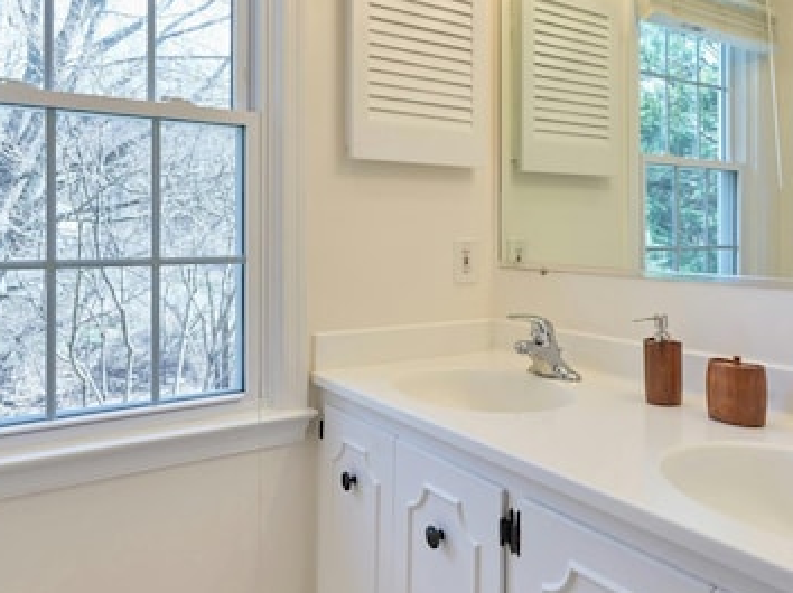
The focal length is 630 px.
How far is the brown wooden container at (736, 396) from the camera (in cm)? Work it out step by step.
Edges: (736, 356), (736, 426)
Real span: about 12.0 cm
Span in the image = 426 - 356 = 70 px
Distance from the camera = focal length * real span / span in the image = 630 * 12.0 / 70 = 108.0 cm
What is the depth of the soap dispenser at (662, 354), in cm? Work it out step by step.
Edges: (657, 313), (667, 407)
Real span: about 18.3 cm
Span in the image = sqrt((667 - 657)^2 + (407 - 313)^2) = 95 px
Distance from the camera = focal length * real span / span in the image = 630 * 18.3 / 95 = 121.4 cm
